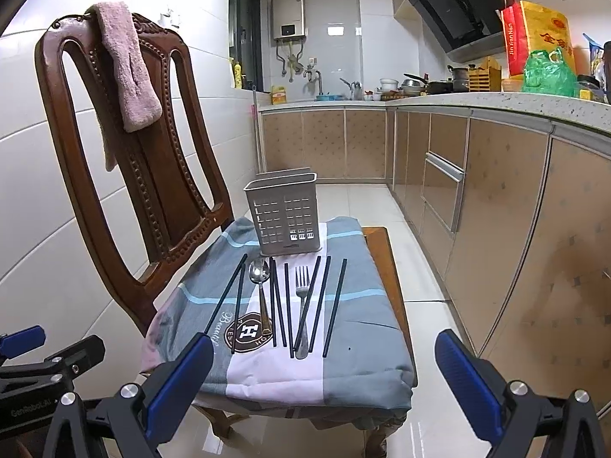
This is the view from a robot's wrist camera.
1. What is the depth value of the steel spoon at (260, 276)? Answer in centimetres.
49.4 centimetres
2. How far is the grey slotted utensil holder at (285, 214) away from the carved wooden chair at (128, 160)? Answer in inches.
12.7 inches
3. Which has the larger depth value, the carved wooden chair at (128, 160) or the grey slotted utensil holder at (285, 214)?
The grey slotted utensil holder
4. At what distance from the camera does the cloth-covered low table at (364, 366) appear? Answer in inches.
12.0 inches
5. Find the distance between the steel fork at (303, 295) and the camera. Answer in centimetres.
44.4 centimetres
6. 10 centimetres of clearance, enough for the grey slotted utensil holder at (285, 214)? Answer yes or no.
No
